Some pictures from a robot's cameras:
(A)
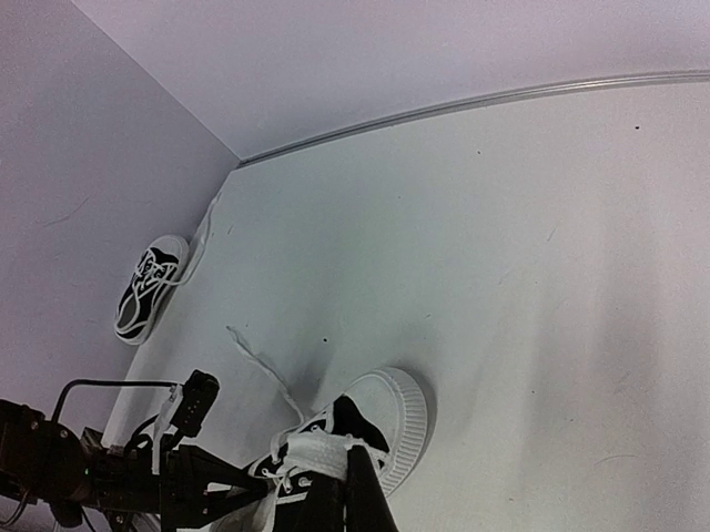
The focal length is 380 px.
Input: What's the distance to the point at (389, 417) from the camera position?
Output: around 31.3 cm
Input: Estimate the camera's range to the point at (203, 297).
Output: around 65.6 cm
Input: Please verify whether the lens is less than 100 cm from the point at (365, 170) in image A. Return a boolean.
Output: true
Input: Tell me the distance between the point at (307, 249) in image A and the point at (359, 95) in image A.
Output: around 30.4 cm
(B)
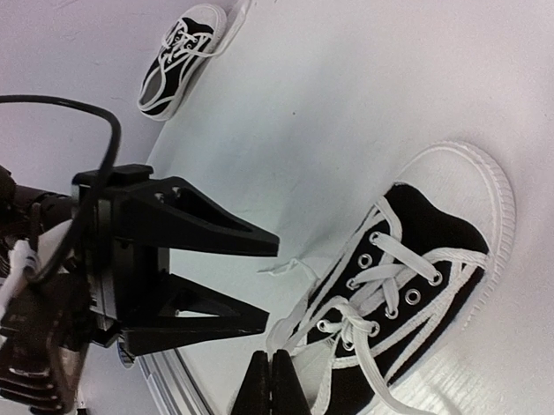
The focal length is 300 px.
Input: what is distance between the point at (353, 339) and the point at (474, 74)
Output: around 21.7 cm
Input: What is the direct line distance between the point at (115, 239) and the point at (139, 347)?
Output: around 6.3 cm
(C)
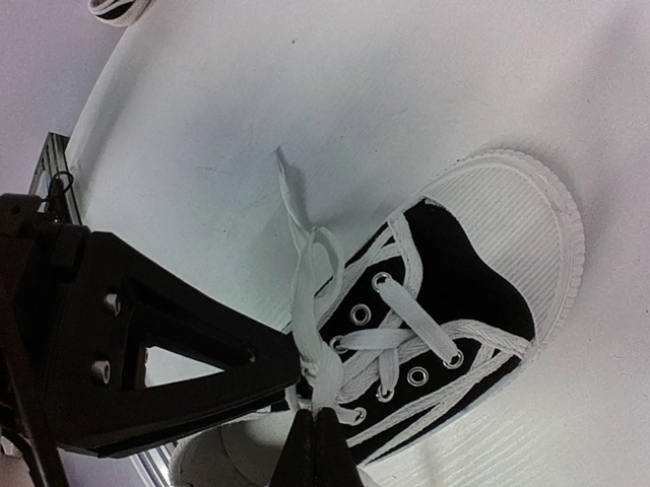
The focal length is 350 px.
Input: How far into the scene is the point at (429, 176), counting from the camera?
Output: around 17.9 cm
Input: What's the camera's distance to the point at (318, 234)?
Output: around 20.9 cm
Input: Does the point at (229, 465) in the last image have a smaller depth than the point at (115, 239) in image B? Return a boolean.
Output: false
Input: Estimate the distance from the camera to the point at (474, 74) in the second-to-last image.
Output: around 19.3 cm
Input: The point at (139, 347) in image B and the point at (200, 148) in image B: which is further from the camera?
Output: the point at (200, 148) in image B
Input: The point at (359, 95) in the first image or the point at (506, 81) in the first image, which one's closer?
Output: the point at (506, 81) in the first image
